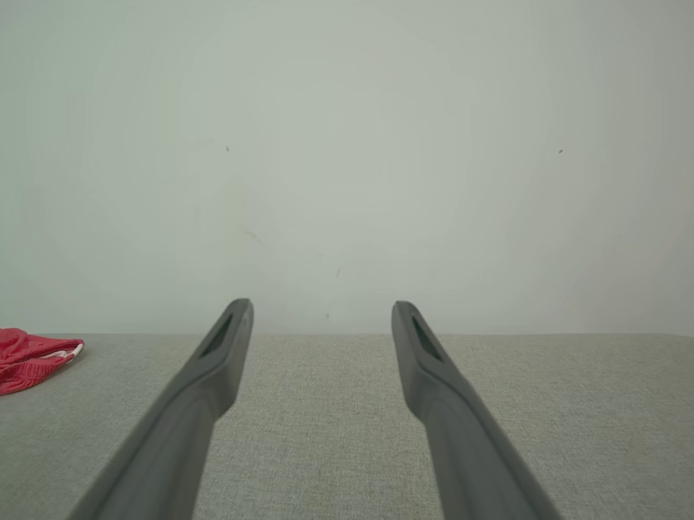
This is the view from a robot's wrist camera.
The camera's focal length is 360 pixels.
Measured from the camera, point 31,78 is 59 centimeters away.
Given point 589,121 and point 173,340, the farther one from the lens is point 589,121.
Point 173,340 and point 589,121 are 68 centimeters apart.
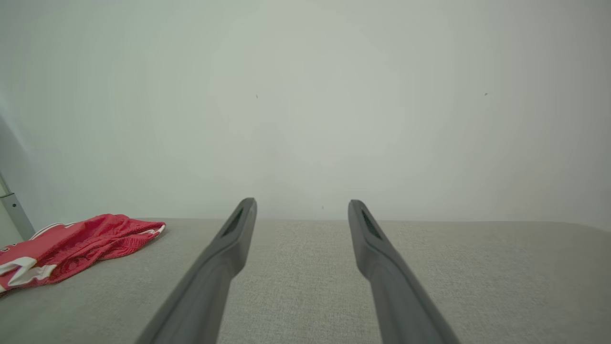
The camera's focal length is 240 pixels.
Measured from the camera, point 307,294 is 26 centimeters away.
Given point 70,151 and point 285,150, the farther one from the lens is point 70,151.
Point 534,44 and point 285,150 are 61 centimeters apart.
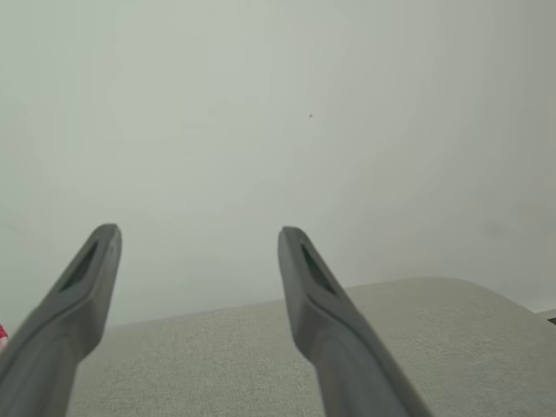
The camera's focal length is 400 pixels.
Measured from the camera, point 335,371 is 8 centimeters away.
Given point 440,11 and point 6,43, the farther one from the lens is point 440,11.
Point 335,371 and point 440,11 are 76 centimeters apart.
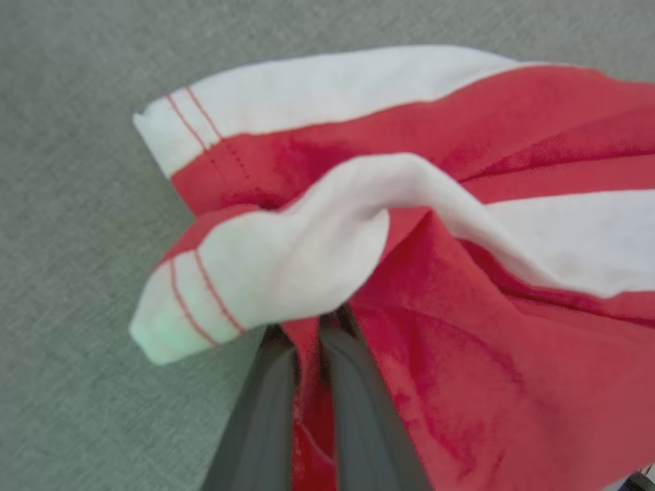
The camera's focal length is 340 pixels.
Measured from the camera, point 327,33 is 11 centimeters away.
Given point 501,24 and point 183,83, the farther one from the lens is point 501,24.
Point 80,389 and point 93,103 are 8 centimeters apart.
